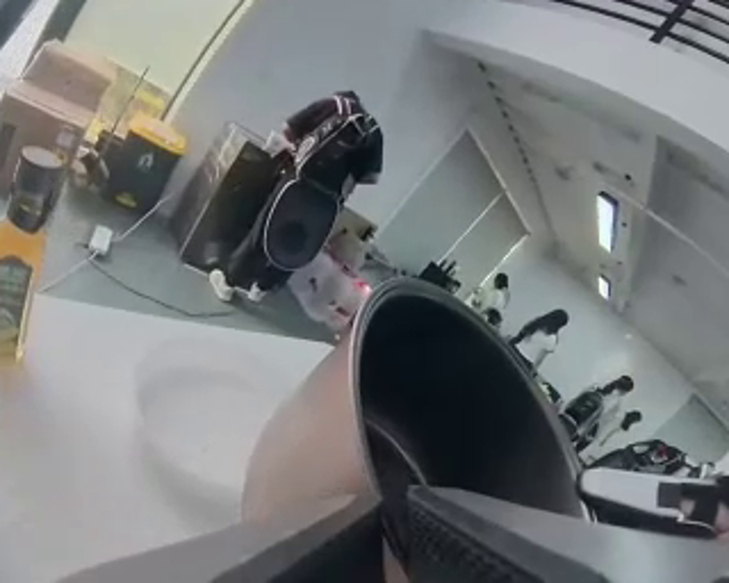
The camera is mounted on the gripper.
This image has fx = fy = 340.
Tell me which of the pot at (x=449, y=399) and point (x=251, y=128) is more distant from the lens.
point (x=251, y=128)
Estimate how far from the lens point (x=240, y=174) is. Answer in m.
1.86
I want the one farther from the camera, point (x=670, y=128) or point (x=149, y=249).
point (x=149, y=249)
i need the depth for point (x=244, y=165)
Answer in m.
1.84
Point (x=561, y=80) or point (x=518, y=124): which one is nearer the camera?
point (x=561, y=80)
